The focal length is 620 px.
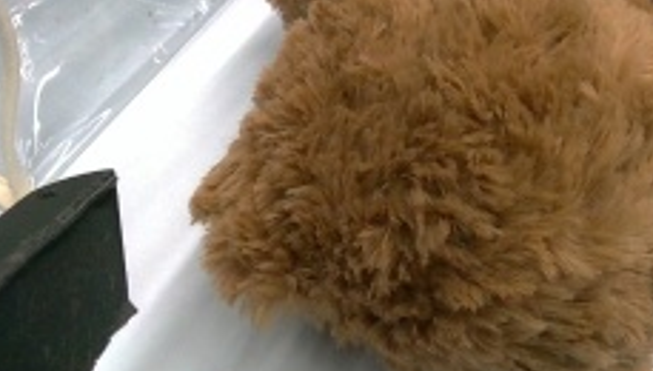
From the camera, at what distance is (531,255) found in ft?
0.408

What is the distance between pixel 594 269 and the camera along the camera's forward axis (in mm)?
124

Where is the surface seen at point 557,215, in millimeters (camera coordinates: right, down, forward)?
(46, 6, 122)

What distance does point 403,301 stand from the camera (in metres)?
0.140

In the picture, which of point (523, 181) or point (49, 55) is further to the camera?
point (49, 55)

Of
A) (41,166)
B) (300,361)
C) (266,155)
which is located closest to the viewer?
(266,155)

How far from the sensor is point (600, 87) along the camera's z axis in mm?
126

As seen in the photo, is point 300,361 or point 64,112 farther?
point 64,112

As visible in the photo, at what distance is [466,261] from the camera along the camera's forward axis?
130mm

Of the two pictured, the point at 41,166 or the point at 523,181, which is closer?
the point at 523,181

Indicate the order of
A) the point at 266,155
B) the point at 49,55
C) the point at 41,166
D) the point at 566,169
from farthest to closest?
the point at 49,55, the point at 41,166, the point at 266,155, the point at 566,169

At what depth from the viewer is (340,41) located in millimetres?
152

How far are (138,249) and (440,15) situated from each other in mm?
155

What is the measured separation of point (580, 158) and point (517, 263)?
0.97 inches

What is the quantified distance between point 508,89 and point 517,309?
0.046 m

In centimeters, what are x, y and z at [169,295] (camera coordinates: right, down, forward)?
(-5.7, 4.0, 23.0)

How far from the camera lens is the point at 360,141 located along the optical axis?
0.141 metres

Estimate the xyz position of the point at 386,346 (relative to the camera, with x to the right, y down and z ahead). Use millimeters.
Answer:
(15, 39, 153)

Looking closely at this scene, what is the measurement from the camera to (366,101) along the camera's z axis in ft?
0.463

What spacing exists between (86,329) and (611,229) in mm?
101

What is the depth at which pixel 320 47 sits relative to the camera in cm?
15.6

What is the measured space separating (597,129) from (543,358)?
0.055 metres
